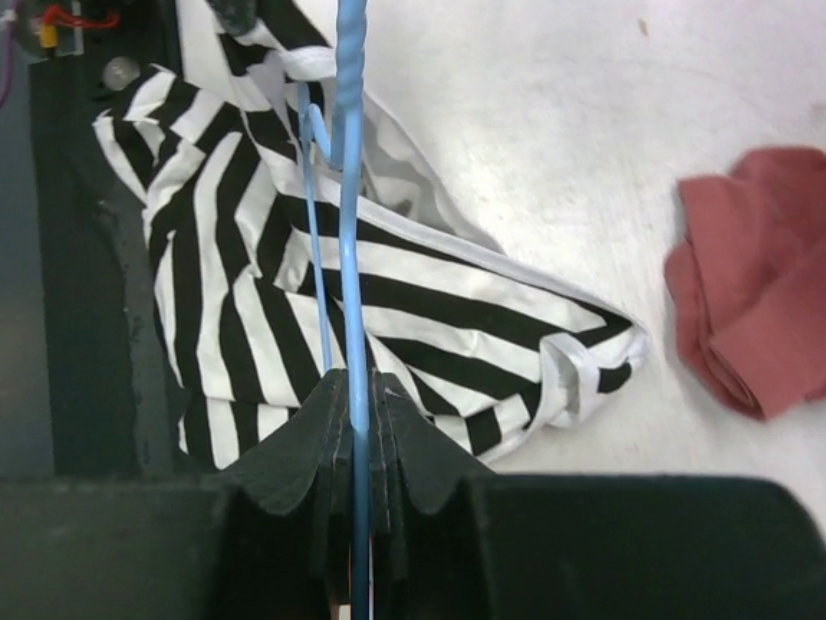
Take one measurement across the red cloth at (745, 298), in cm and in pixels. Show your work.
Actual span ≈ 16.2 cm
Edge pixels: (745, 156), (745, 413)
Apparent span = 413 - 156 = 257 px
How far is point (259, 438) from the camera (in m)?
0.353
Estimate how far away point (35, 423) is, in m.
0.428
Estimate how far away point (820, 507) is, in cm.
34.1
